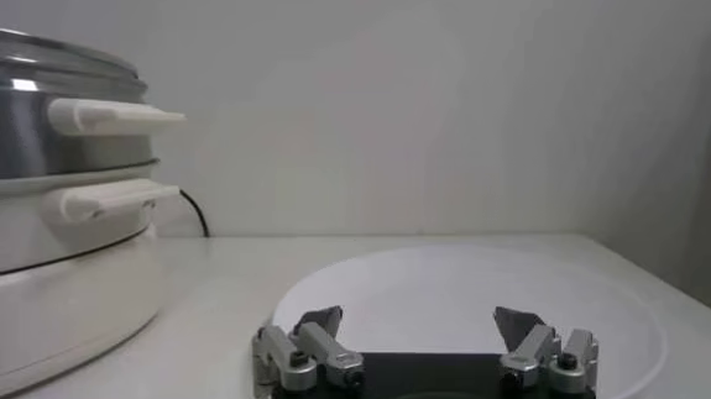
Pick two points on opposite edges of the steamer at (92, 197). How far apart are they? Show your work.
True size: about 23.2 cm
Opposite edges: (92, 48), (92, 358)
Size in pixels = 358 - 48 = 310 px
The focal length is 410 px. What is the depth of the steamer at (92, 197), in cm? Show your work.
Distance = focal length * true size / size in pixels = 410 * 23.2 / 310 = 30.7 cm
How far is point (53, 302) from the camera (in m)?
0.280
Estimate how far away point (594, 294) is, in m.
0.390
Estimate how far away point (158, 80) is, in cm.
63.3
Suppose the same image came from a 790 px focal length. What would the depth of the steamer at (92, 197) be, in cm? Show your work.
Distance = focal length * true size / size in pixels = 790 * 23.2 / 310 = 59.1 cm
